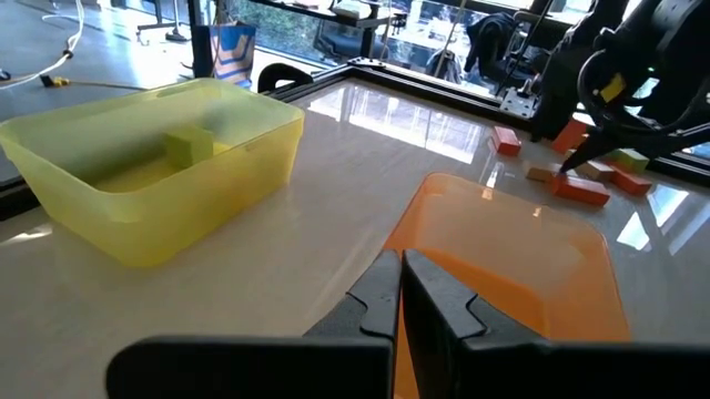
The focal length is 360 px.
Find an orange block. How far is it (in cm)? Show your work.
Position in the image: (506, 142)
Opposite edges: (493, 138), (520, 145)
Apparent size = √((520 − 493)² + (145 − 138)²) = 28 px
True size ≈ 3.7 cm
Depth = focal length × true size ÷ apparent size = 360 × 3.7 ÷ 28 = 47.6 cm
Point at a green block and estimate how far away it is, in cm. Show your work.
Position in the image: (189, 140)
Opposite edges: (166, 154), (212, 136)
Apparent size = √((212 − 166)² + (154 − 136)²) = 49 px
True size ≈ 4.4 cm
Depth = focal length × true size ÷ apparent size = 360 × 4.4 ÷ 49 = 32.3 cm
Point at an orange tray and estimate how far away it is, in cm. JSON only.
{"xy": [521, 251], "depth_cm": 27.4}
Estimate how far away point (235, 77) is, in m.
2.806
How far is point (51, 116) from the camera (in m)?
0.251
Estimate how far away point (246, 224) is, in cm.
29.2
